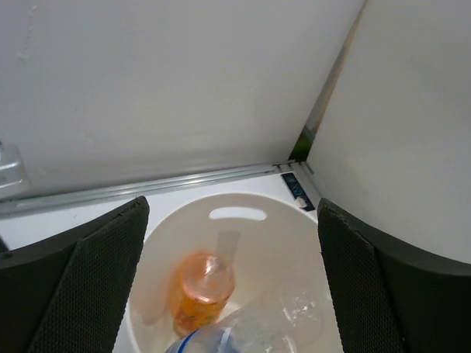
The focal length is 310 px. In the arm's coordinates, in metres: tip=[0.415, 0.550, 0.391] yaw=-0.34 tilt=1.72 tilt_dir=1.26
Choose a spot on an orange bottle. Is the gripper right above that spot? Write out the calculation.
Orange bottle: at (202, 287)
Where the gripper would land: (205, 337)
Error right in the picture ~ -0.008 m
Error up in the picture ~ 0.048 m
Picture right, in the arm's axes = (cos(yaw), sin(yaw)) = (cos(-0.34), sin(-0.34)) = (0.943, -0.333)
Picture up, in the arm's axes = (-sin(yaw), cos(yaw)) = (0.333, 0.943)
Move = error right * picture right + error up * picture up = -0.008 * (0.943, -0.333) + 0.048 * (0.333, 0.943) = (0.008, 0.048) m
Goal = tip + move = (0.415, 0.550) + (0.008, 0.048) = (0.423, 0.598) m
Length of the move = sqrt(0.008**2 + 0.048**2) = 0.049 m
Lined up (within 0.02 m)? 0.049 >= 0.02, so no
